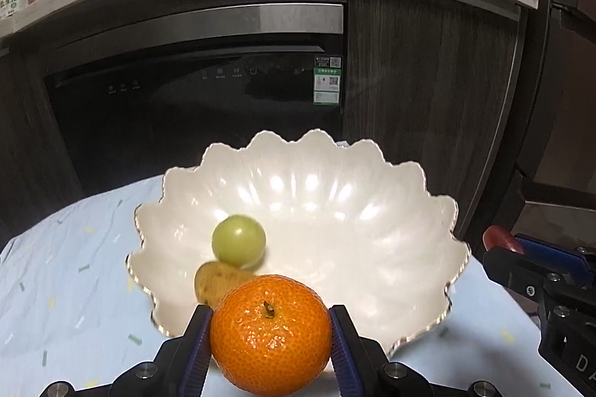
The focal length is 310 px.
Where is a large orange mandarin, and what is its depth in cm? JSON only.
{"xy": [269, 328], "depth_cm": 9.4}
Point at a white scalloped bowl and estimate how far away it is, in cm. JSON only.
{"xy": [353, 224], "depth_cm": 31.9}
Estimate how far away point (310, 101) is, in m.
0.474
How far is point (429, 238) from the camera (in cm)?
25.2
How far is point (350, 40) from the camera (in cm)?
39.3
